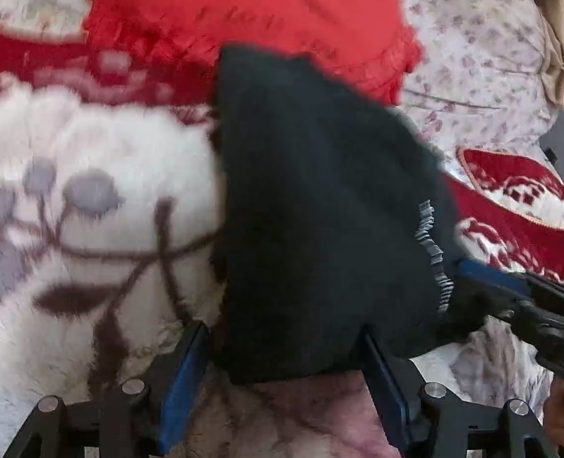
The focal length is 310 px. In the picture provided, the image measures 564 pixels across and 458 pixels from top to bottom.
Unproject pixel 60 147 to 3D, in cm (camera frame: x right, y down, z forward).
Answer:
(-11.2, -4.5, 12.2)

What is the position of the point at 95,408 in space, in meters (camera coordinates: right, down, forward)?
(-0.053, 0.049, 0.063)

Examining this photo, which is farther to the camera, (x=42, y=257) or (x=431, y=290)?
(x=431, y=290)

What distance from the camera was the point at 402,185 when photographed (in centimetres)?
16.1

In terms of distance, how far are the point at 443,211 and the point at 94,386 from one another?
0.694 ft

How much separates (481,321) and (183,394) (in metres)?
0.195

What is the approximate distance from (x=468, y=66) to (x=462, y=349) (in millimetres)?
619

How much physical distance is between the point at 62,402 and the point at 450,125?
688 millimetres

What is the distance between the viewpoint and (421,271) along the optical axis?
140mm

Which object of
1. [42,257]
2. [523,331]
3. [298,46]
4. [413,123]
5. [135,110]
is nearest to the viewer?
[42,257]

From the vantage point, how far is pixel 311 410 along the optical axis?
0.118 m

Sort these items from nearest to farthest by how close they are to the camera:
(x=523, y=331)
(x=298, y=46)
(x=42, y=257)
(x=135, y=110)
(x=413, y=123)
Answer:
1. (x=42, y=257)
2. (x=523, y=331)
3. (x=135, y=110)
4. (x=298, y=46)
5. (x=413, y=123)

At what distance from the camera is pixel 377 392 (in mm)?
86

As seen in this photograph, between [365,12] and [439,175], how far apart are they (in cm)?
22.8

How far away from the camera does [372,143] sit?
0.163 metres

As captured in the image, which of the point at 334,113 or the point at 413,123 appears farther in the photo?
the point at 413,123

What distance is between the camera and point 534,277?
17.0 centimetres

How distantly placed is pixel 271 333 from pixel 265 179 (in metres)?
0.060

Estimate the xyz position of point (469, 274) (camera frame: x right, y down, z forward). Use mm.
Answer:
(114, 25, 159)

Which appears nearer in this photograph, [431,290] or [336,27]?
[431,290]

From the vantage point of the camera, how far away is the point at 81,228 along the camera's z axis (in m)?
0.111

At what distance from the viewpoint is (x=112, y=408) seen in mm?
59

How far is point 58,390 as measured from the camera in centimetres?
7.7
